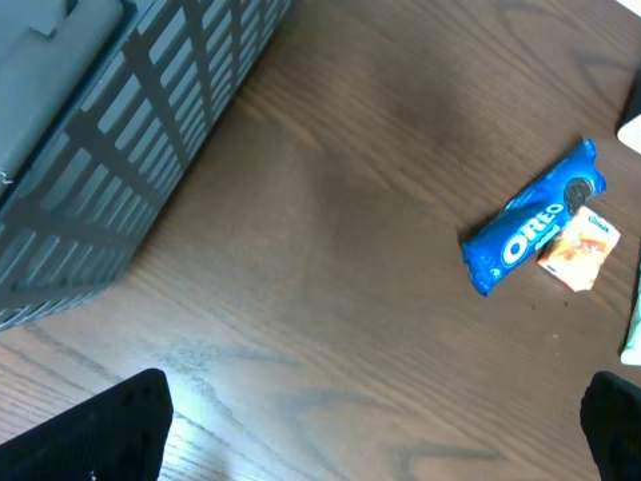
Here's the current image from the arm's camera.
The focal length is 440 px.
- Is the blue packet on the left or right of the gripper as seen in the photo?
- Right
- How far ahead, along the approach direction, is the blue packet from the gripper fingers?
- 31.1 cm
